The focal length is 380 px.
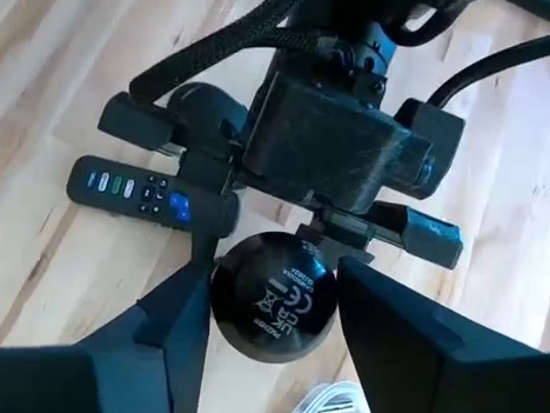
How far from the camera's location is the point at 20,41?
1.055 ft

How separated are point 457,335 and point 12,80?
15.07 inches

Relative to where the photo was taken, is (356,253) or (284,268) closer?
(284,268)

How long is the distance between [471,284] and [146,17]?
394 millimetres

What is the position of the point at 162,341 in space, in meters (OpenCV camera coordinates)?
(-0.018, 0.022, 0.059)

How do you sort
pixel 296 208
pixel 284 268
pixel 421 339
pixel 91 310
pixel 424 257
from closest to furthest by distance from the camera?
pixel 421 339 < pixel 284 268 < pixel 424 257 < pixel 91 310 < pixel 296 208

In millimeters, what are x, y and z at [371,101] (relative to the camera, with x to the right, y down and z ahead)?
(43, -47, 172)

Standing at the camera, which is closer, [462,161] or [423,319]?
[423,319]

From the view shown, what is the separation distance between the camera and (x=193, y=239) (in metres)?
0.188

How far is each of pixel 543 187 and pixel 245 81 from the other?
12.46 inches

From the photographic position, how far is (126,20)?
13.61 inches

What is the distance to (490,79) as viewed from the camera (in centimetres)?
41.4

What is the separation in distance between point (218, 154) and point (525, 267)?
342mm

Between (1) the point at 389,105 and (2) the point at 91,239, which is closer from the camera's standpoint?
(2) the point at 91,239

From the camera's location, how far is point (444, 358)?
0.060m

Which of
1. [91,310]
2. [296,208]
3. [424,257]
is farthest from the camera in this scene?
[296,208]

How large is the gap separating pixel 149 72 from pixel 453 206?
1.032ft

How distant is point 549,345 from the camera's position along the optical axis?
36.4 centimetres

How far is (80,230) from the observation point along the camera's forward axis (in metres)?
0.298

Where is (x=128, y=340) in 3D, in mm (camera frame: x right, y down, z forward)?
(-23, 21, 58)

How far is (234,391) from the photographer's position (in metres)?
0.298

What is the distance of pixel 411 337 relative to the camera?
0.068m

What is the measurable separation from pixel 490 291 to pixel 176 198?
29.8 centimetres
